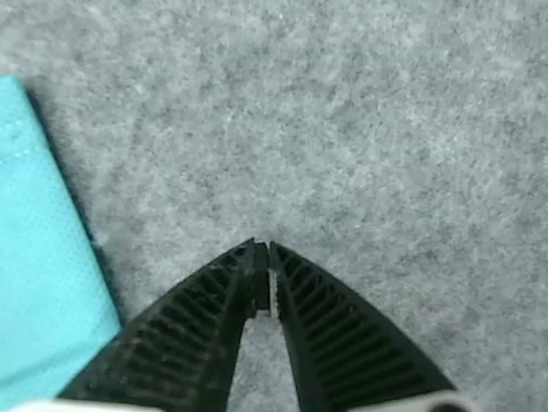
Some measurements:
- Does point (363, 115) lie beyond 280 mm of the camera?
- No.
- Point (363, 115) is how far from point (31, 362)? Roughly is fine.
- 103 mm or so.
- Which one is deeper in the image, point (349, 323) or point (53, 158)?
- Point (53, 158) is the more distant one.
- Tell which is farther away: point (31, 362) or point (129, 350).
- That's point (31, 362).
- What's the distance to point (179, 107) from the camera position? Roughly is fine.
- About 120 mm.
